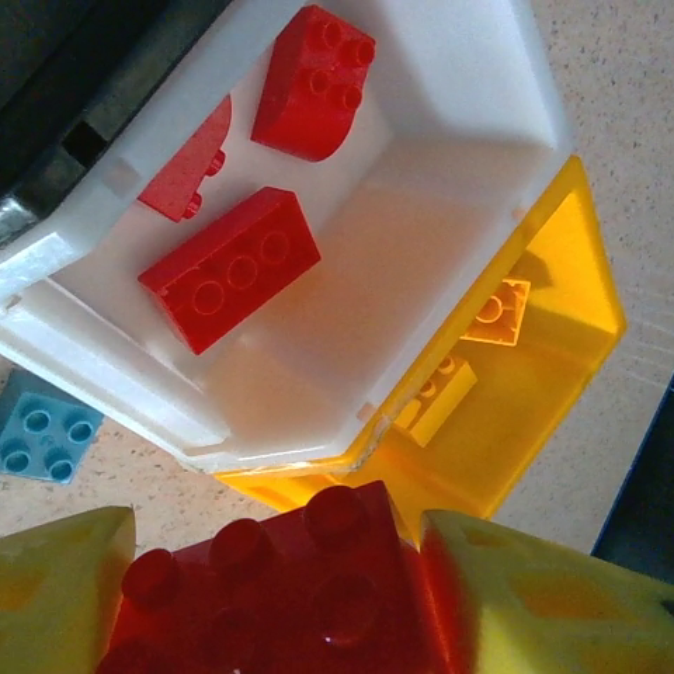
Input: What does the red lego at (256,249) measure across?
Output: Approx. 0.036 m
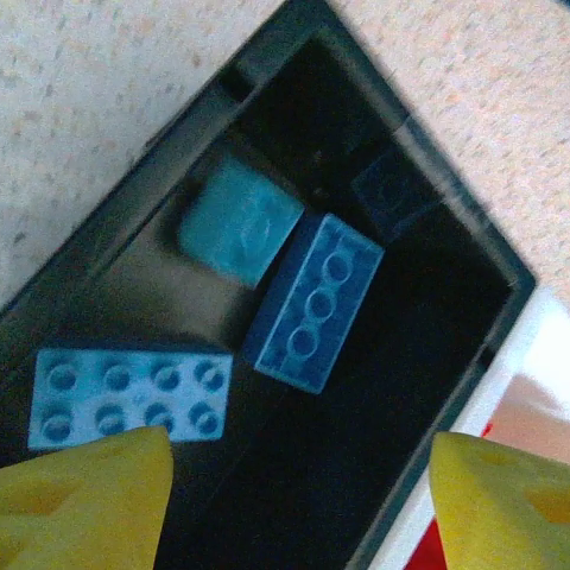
Input: What does the blue lego at (312,299) measure across?
Output: Approx. 0.035 m
